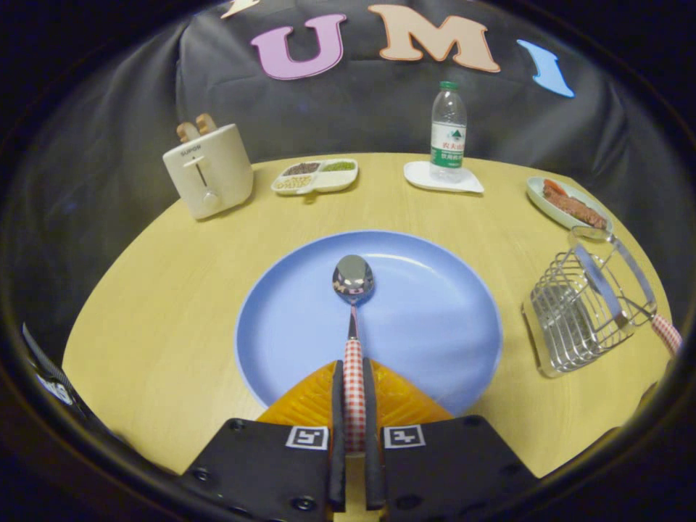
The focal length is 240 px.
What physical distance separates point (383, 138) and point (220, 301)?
0.619 meters

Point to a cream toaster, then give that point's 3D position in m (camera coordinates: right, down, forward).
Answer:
(209,170), at (-0.227, -0.171, 0.313)

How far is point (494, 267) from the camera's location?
0.735 ft

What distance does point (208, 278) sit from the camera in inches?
10.47

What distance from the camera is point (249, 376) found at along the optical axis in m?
0.134

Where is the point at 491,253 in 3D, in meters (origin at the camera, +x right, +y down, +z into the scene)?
(0.167, -0.012, 0.241)

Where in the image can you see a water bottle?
(448, 135)

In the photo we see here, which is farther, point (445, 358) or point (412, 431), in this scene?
point (445, 358)

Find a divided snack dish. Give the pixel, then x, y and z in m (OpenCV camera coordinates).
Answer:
(316, 176), at (-0.059, -0.180, 0.413)

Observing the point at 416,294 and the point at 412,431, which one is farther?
the point at 416,294

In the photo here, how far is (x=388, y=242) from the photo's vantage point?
9.39 inches

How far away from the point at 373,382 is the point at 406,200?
30.9 cm

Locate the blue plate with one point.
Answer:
(438,318)

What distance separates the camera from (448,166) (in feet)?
1.172

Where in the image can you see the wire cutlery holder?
(573,318)

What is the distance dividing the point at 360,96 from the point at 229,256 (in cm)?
57.2

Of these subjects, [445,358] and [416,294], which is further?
[416,294]

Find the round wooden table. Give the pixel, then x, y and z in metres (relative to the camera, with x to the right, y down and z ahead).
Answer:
(177, 305), at (-0.214, 0.061, 0.236)

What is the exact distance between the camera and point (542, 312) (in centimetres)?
14.4

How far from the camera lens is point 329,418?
0.247ft

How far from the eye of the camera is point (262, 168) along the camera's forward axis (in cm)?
56.3

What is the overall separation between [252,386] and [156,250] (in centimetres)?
39.6

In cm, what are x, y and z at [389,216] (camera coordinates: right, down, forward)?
(5.6, -7.0, 31.5)
